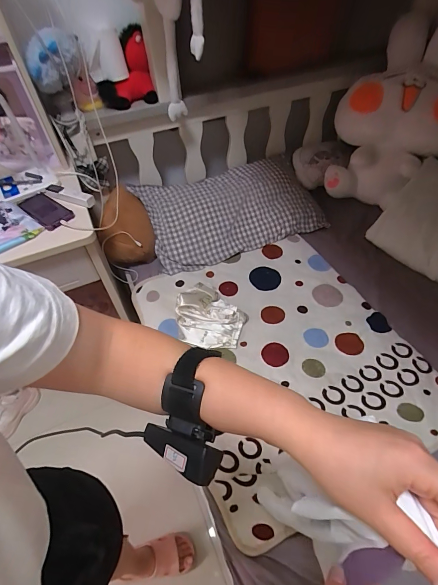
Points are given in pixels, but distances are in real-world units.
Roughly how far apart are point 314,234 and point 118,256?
2.529ft

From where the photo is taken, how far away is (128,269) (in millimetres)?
1223

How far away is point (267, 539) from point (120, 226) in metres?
0.967

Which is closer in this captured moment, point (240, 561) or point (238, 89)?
point (240, 561)

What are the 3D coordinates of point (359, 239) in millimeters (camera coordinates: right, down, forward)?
(551, -208, 1243)

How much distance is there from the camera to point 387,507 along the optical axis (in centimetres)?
19.5

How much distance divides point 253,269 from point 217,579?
0.972 meters

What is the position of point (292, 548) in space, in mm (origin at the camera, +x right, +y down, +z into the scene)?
(155, 536, 664)

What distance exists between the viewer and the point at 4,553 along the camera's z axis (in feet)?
0.587

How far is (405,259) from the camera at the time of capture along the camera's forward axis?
1171mm

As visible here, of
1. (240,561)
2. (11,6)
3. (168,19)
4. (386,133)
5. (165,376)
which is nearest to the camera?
(165,376)

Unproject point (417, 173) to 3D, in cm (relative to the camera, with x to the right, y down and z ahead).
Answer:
(76.1, -45.6, 121.3)

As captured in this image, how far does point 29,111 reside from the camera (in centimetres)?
96.8

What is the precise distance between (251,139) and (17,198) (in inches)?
37.31

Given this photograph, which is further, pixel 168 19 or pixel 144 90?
pixel 144 90

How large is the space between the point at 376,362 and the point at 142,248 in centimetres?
84.3

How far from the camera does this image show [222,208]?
3.970 ft

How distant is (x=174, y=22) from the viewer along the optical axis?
2.829ft

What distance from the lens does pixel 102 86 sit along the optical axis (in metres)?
1.019

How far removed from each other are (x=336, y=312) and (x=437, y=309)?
1.070ft

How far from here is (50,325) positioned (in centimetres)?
23.1

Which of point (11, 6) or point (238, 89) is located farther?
point (238, 89)

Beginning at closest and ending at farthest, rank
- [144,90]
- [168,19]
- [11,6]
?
[11,6] < [168,19] < [144,90]
